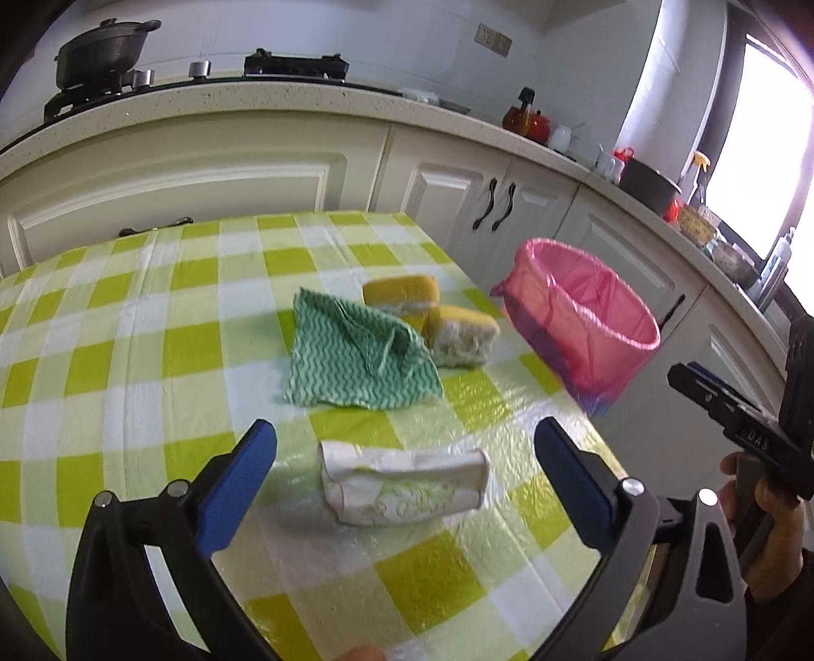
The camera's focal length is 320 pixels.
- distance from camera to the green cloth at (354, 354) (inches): 10
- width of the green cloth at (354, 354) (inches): 3
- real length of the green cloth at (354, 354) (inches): 4
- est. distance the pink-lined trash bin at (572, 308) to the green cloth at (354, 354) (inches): 9
